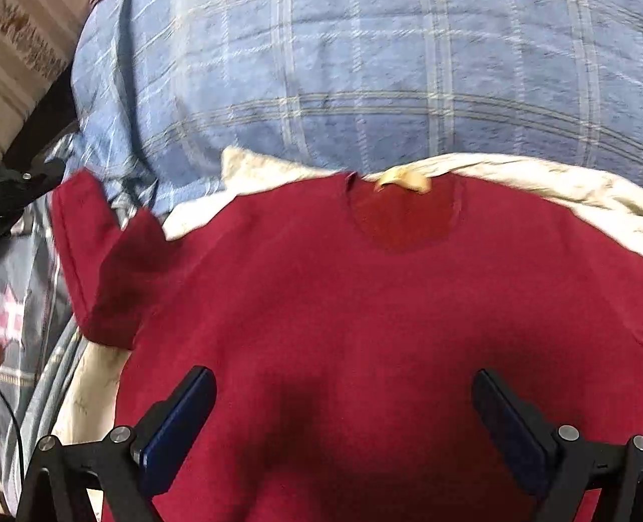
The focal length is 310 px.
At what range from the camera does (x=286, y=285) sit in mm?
193

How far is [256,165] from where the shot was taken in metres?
0.318

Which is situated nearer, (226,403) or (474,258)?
(226,403)

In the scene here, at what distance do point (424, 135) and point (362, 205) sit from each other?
0.328ft

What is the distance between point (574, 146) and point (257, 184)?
1.099ft

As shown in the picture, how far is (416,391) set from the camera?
0.140 metres

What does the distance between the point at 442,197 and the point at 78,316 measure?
389 millimetres

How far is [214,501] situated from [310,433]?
0.065 m

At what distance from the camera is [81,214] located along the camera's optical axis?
13.31 inches

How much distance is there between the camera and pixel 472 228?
218 mm

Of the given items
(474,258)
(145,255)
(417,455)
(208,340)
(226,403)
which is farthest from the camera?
(145,255)

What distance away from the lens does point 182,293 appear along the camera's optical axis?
0.211 m

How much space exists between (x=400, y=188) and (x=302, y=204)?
0.085m

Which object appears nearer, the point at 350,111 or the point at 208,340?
the point at 208,340

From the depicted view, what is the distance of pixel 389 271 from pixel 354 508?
146mm

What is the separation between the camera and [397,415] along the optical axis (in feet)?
0.441

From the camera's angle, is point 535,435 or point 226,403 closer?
point 535,435

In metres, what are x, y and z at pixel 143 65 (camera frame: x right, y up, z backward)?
(-0.261, 0.286, -0.326)

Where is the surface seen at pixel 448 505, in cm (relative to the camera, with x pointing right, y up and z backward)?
(5.5, -10.9, -9.7)

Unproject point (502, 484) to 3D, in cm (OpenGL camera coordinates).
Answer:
(8.1, -10.1, -9.4)

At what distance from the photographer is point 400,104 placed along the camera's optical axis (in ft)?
0.853

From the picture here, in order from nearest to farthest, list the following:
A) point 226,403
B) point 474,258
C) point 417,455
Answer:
point 417,455 → point 226,403 → point 474,258

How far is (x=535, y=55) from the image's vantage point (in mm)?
187
